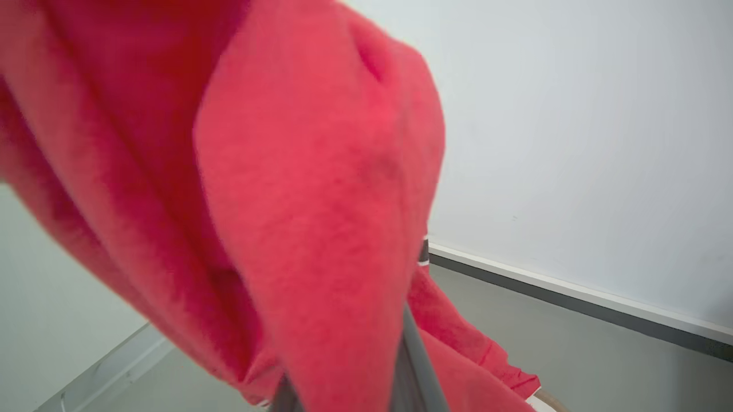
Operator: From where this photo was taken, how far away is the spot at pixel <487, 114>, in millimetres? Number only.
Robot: 470
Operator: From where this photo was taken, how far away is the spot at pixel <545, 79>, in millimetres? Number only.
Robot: 388
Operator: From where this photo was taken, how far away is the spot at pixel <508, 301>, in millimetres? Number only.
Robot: 618
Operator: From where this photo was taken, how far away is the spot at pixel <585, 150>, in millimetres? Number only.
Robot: 410
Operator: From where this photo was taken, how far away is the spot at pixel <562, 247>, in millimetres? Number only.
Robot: 529
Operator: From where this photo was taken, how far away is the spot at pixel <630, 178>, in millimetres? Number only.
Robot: 392
